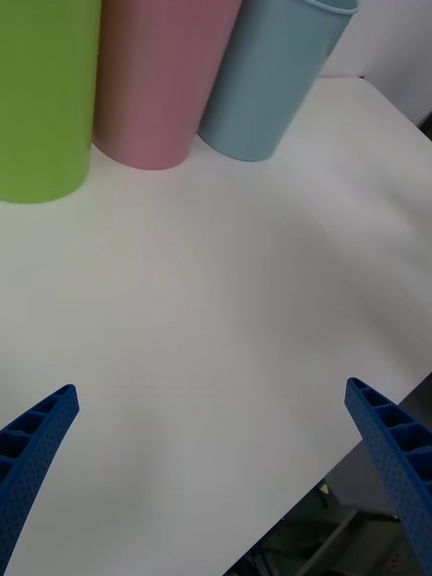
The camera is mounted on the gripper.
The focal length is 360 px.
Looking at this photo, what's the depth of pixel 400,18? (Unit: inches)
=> Maybe 31.5 inches.
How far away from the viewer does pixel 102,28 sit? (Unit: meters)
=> Pixel 102,28 sits about 0.359 meters away.
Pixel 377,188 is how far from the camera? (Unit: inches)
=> About 25.3 inches.
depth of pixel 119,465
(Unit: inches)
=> 10.9 inches or so.
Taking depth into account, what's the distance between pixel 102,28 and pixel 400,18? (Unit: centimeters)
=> Roughly 76.7 centimeters in a straight line.
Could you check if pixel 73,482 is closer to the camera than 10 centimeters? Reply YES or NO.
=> NO
